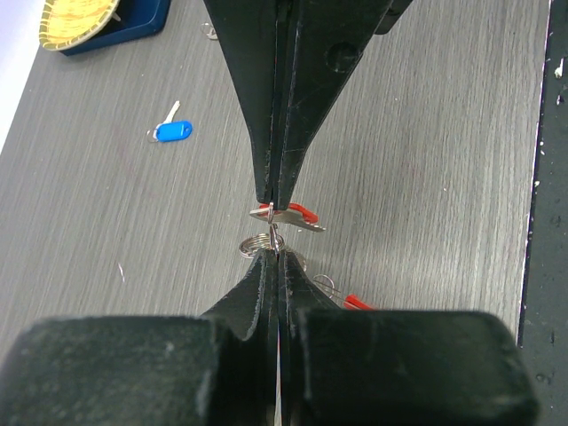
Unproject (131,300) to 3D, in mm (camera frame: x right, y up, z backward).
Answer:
(-164, -92, -371)

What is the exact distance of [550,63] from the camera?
0.864 feet

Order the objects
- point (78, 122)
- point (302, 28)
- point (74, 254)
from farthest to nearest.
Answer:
point (78, 122)
point (74, 254)
point (302, 28)

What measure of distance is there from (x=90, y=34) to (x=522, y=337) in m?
0.575

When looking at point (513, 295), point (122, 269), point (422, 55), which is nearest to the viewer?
point (513, 295)

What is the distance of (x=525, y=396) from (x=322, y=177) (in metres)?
0.291

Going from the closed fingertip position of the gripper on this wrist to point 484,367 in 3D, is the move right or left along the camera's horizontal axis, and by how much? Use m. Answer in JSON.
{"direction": "right", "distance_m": 0.021}

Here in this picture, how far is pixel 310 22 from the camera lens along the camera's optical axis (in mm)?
84

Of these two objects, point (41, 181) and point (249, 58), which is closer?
point (249, 58)

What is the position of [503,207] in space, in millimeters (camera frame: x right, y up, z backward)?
(161, 6, -253)

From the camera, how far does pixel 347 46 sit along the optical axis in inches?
3.48

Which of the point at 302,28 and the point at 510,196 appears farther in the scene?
the point at 510,196

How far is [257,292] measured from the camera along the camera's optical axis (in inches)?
3.78

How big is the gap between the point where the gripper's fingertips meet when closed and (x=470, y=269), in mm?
174

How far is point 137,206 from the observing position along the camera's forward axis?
40.0 centimetres

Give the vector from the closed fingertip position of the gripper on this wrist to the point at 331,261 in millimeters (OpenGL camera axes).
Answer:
(43, -21, -145)

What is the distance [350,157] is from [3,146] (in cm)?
55.7

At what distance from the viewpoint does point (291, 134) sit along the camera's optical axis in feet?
0.381

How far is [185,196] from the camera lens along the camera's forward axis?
0.374 metres

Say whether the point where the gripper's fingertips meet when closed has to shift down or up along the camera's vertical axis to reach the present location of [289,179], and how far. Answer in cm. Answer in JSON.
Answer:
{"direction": "up", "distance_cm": 3.2}

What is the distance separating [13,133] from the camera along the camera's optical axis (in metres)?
0.540

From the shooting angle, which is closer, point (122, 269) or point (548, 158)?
point (548, 158)

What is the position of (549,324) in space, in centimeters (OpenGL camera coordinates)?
(17.5, -7.2, -22.7)

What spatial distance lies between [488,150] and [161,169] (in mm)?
325

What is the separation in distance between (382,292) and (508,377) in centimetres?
25.3

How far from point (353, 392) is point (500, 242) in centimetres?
26.5

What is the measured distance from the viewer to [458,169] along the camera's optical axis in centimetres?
27.2
